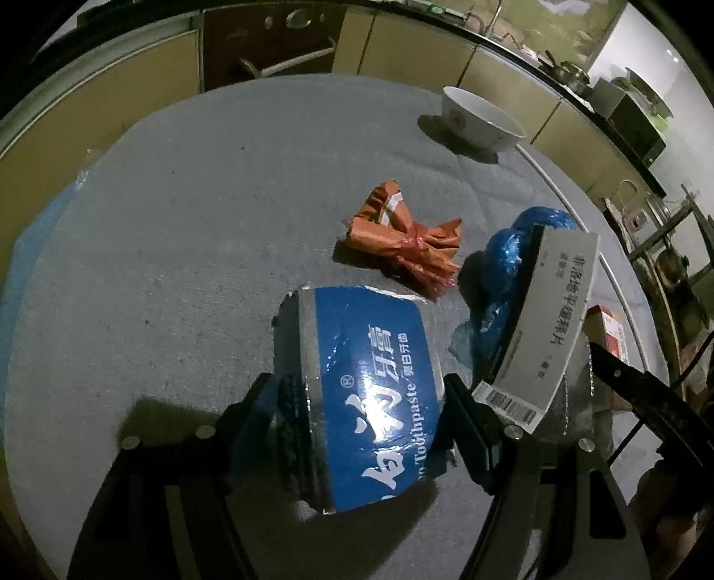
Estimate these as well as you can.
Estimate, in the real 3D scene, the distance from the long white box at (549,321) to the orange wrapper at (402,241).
Roughly 95 millimeters
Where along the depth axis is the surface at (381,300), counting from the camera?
Roughly 113 millimeters
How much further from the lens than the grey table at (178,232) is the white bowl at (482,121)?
Roughly 76 millimeters
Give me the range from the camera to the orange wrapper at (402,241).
Roughly 154 millimeters
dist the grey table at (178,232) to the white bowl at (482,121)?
Roughly 304 millimeters
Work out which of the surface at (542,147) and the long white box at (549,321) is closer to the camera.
The long white box at (549,321)
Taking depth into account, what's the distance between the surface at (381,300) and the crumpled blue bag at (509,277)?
Roughly 90 millimeters
